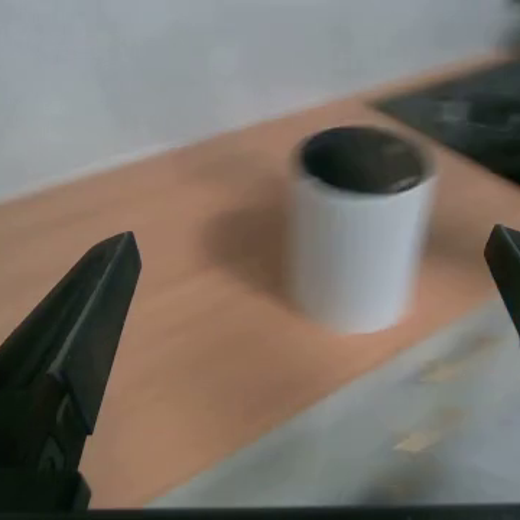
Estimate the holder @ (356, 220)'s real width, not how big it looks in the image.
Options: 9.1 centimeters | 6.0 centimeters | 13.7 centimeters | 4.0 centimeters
13.7 centimeters
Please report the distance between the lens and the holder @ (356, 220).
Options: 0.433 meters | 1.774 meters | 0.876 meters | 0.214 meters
0.433 meters
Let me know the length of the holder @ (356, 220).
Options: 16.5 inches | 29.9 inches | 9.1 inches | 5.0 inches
9.1 inches
